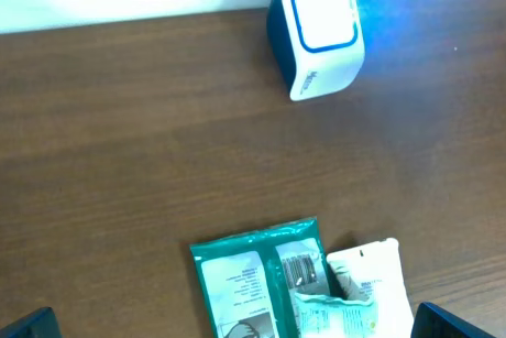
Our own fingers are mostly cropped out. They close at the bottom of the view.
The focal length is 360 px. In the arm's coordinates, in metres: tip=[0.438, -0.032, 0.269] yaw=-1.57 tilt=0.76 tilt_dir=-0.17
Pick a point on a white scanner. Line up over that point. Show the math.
White scanner: at (317, 45)
Where the gripper would land: (192, 310)
Error right in the picture ≈ 0.119 m
Error up in the picture ≈ 0.278 m
Picture right, in the arm's axes = (cos(yaw), sin(yaw)) = (cos(-1.57), sin(-1.57)) = (0.001, -1.000)
Picture up, in the arm's axes = (-sin(yaw), cos(yaw)) = (1.000, 0.001)
Move = error right × picture right + error up × picture up = 0.119 × (0.001, -1.000) + 0.278 × (1.000, 0.001) = (0.278, -0.119) m
Target = tip + move = (0.438, -0.032) + (0.278, -0.119) = (0.716, -0.151) m
Distance to move = √(0.278² + (-0.119)²) = 0.302 m
Lined up before the move (within 0.02 m)? 0.302 ≥ 0.02, so no
